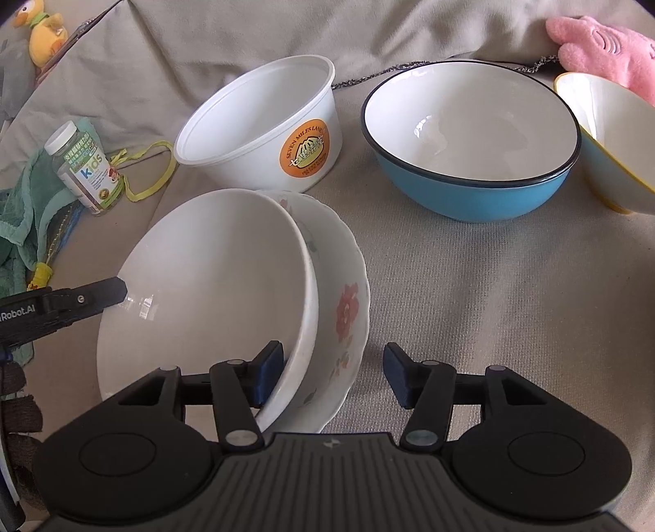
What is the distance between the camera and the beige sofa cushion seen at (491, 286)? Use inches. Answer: 6.8
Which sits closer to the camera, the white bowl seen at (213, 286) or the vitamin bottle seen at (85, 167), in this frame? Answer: white bowl
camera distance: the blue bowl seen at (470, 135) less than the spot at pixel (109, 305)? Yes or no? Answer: No
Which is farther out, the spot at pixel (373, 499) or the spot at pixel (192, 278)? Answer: spot at pixel (192, 278)
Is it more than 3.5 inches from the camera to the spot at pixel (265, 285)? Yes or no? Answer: Yes
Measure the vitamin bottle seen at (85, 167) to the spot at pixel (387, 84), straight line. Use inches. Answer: 16.7
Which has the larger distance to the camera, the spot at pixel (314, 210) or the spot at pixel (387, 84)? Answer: spot at pixel (387, 84)
